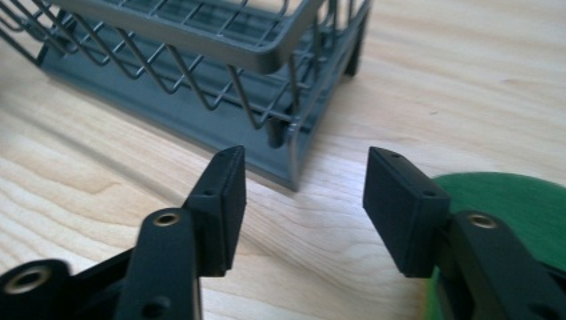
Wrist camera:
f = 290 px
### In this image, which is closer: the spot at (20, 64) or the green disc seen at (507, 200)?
Closer: the green disc seen at (507, 200)

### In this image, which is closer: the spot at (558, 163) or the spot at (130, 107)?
Closer: the spot at (558, 163)

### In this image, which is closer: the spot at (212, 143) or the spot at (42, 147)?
Closer: the spot at (212, 143)

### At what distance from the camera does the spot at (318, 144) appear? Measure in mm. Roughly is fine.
Roughly 180mm from the viewpoint.

